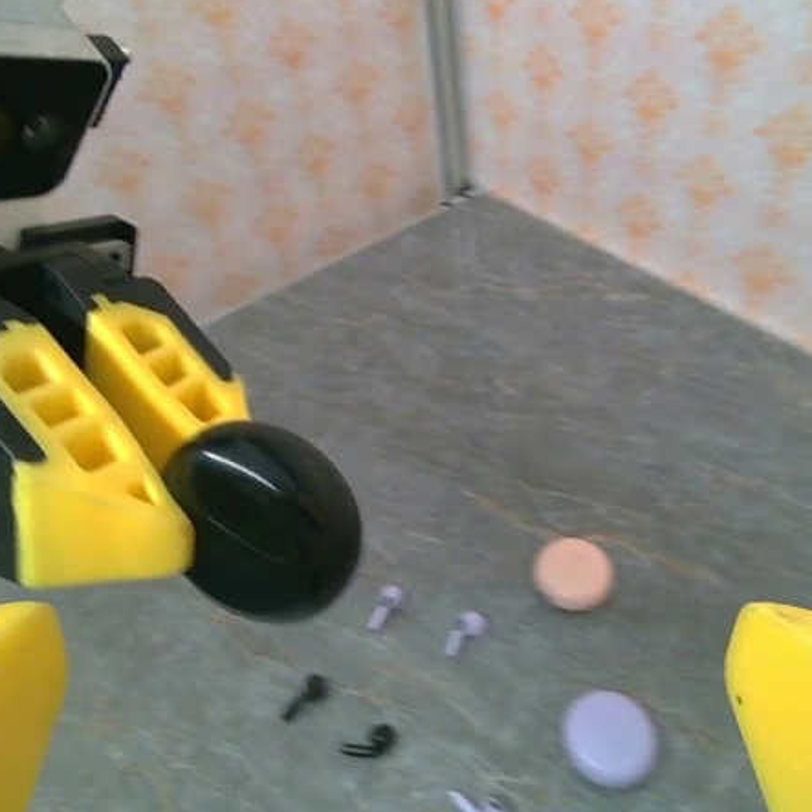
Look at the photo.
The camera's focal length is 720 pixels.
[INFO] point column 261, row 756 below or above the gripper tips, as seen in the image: Below
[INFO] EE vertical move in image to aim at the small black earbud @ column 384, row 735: Down
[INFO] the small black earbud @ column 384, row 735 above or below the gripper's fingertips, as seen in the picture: Below
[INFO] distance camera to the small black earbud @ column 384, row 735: 16.5 in
